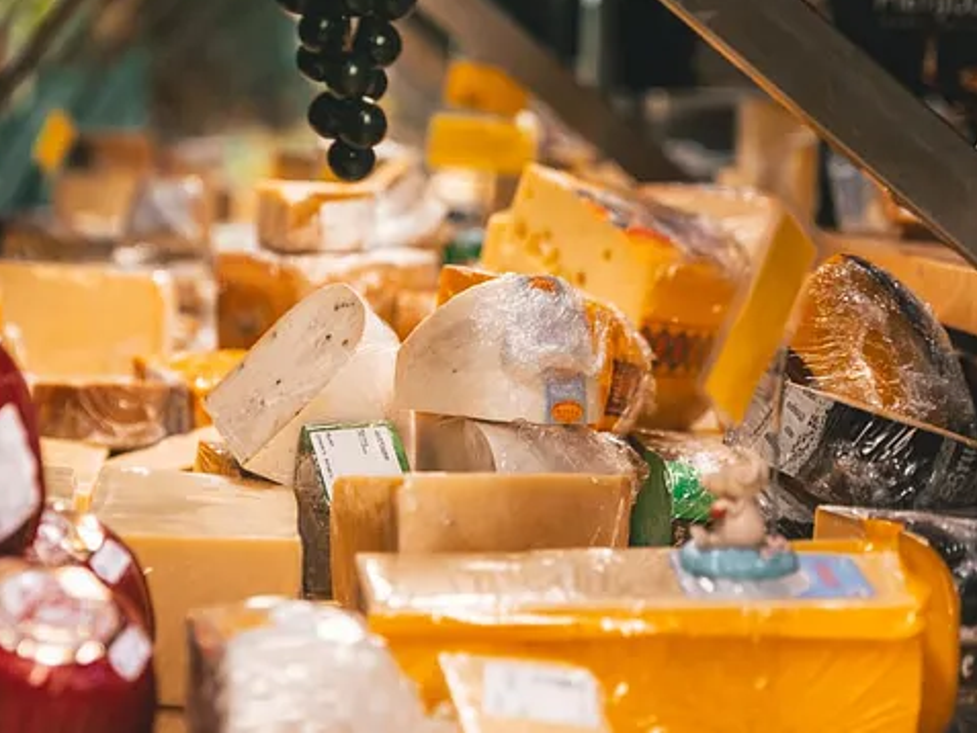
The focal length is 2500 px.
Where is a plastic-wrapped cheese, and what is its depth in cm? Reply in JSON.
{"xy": [521, 357], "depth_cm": 126.6}
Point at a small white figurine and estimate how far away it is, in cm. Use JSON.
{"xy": [736, 506], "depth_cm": 108.4}
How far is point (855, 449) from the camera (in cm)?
122.9
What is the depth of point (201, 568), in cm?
117.5
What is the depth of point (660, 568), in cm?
109.2
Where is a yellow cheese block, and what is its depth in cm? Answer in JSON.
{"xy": [629, 271], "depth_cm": 149.4}
